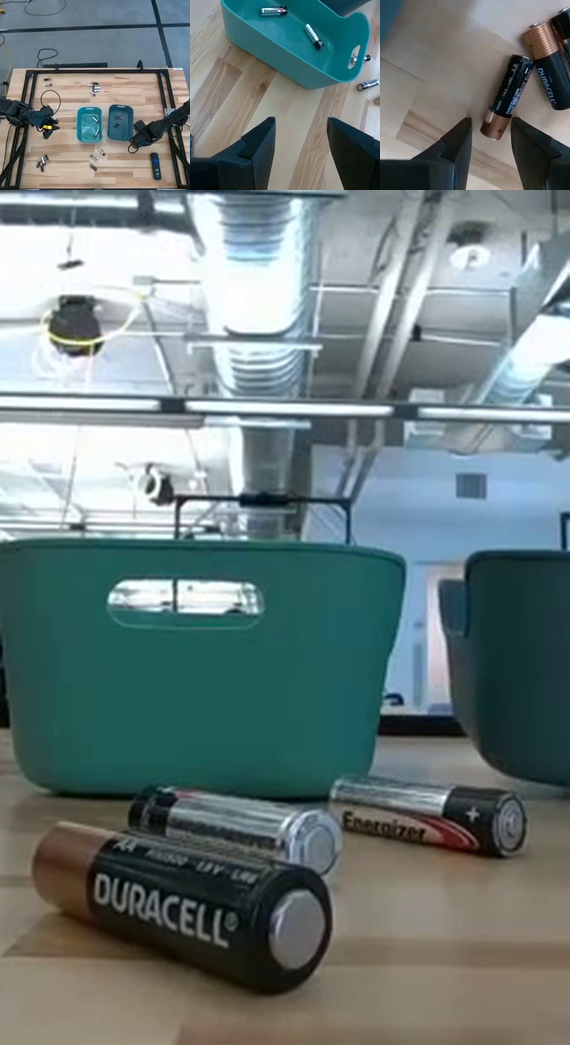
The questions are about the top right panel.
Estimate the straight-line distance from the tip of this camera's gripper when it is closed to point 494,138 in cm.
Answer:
1.4

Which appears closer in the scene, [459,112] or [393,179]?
[393,179]

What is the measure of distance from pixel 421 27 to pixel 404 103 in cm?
4.2

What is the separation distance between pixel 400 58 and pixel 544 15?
0.078 meters

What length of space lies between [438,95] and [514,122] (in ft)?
0.148

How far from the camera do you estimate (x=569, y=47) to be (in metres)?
0.085

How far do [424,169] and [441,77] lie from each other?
0.208ft

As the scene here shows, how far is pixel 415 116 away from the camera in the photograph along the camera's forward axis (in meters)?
0.097

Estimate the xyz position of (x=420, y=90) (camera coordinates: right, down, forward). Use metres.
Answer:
(-0.030, -0.002, 0.094)

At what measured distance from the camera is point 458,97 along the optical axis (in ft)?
0.314

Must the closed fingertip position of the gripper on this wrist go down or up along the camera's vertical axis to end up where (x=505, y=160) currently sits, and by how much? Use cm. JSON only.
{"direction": "down", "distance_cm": 2.1}

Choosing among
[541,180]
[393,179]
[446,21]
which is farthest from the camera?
[446,21]

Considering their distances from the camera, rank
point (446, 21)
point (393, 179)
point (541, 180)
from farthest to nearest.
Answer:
point (446, 21) → point (541, 180) → point (393, 179)

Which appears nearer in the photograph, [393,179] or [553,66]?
[393,179]

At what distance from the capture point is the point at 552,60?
82 mm

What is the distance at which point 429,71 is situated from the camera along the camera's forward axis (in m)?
0.092

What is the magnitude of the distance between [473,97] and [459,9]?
0.046 m

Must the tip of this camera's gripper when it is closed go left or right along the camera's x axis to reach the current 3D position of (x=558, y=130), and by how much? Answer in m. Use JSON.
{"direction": "right", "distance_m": 0.042}

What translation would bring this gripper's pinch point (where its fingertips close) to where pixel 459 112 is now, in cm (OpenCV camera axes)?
(-1.8, -1.0, -1.1)

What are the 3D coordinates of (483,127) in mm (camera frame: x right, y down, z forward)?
(5, 19, 99)

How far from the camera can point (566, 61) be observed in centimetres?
9.1

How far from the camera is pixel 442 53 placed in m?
0.090

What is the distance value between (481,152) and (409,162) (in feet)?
0.246

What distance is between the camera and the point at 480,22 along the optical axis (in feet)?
0.286

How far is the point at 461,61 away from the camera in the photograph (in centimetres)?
9.1

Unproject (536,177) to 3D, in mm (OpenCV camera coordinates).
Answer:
(25, 34, 70)
